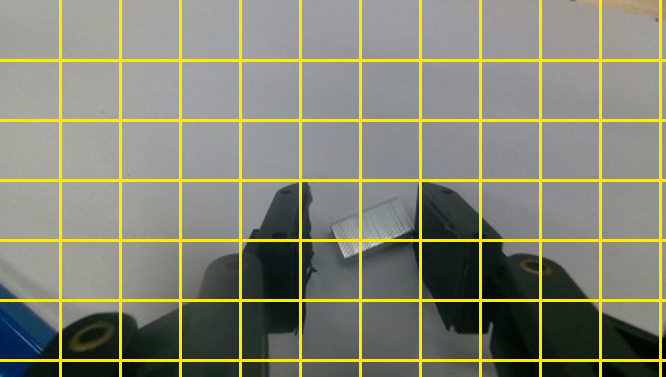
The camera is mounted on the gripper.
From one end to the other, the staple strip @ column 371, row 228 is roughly 24 millimeters.
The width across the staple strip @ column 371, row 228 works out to 13 millimeters.
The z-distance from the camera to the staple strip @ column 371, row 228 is 105 millimeters.
